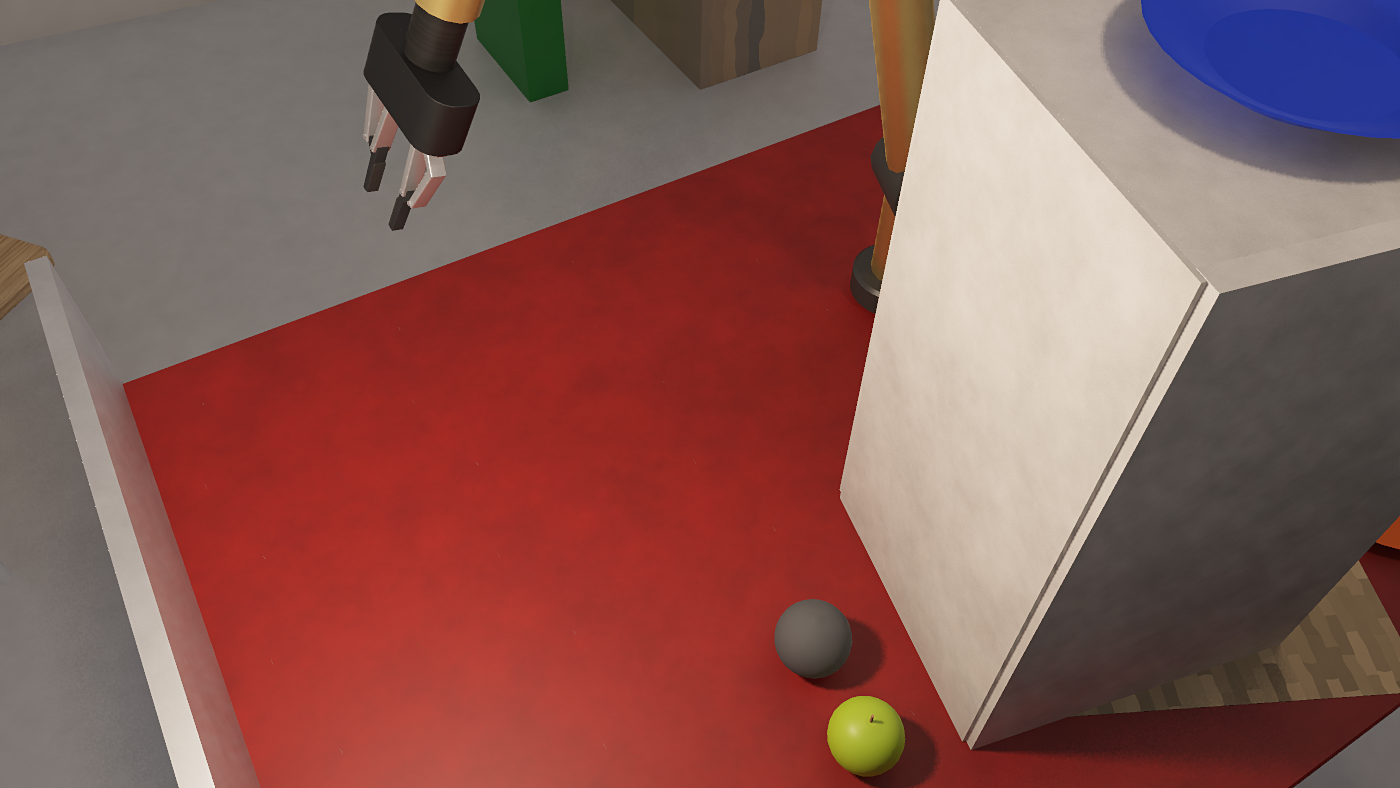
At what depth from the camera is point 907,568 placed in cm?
93.6

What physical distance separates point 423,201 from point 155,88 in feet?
7.92

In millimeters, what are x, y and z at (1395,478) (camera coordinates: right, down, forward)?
(480, 58, 748)

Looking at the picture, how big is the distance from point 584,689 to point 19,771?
4.391ft

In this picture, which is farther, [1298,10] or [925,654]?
[925,654]

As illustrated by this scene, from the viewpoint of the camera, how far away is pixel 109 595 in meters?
1.96

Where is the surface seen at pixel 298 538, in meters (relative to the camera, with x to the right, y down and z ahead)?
(-0.380, 0.137, 1.026)

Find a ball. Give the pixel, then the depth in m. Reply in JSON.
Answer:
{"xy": [813, 638], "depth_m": 0.900}

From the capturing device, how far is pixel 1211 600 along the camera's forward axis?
0.82m

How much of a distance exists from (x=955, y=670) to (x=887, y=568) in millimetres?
124

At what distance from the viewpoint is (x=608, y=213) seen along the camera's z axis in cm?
133.0

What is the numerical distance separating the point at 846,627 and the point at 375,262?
6.218 ft

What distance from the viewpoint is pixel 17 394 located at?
2.25m

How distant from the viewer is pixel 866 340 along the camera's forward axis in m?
1.20

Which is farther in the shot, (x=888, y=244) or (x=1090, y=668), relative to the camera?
(x=888, y=244)

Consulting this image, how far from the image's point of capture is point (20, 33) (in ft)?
10.01

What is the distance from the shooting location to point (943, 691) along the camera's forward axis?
0.92 m

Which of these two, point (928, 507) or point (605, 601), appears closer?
point (928, 507)
